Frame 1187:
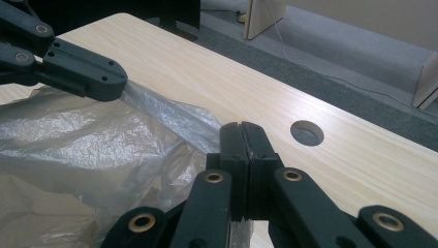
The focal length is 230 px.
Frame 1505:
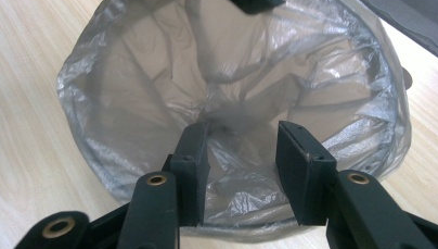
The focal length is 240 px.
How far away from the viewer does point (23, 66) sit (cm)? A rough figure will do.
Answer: About 31cm.
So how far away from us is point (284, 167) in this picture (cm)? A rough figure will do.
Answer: About 9cm.
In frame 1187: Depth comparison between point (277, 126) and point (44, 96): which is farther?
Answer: Point (277, 126).
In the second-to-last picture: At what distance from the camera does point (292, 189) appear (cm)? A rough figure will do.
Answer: About 6cm.
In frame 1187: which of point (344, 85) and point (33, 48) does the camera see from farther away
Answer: Point (344, 85).
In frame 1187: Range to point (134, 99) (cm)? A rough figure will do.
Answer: About 13cm.
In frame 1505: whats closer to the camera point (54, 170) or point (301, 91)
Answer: Point (301, 91).
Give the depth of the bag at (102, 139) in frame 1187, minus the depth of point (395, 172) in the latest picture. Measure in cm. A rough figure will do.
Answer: -14cm.
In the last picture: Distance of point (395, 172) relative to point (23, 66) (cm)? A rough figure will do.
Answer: About 48cm.
